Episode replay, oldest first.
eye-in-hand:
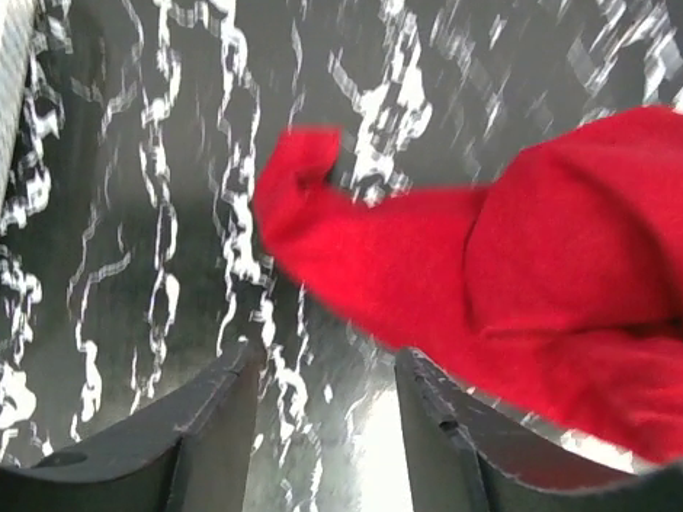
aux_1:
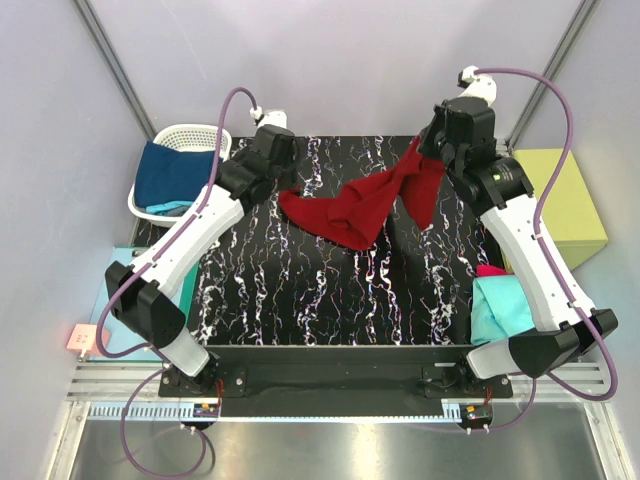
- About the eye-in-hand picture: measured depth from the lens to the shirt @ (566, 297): 37 cm.
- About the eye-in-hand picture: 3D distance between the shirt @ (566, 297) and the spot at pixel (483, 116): 16 cm.
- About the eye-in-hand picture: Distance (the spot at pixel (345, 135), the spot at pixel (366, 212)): 8 cm.
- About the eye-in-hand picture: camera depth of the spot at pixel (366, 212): 39 cm.
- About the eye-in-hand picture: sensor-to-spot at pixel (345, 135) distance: 43 cm.
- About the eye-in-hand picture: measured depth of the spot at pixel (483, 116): 44 cm.
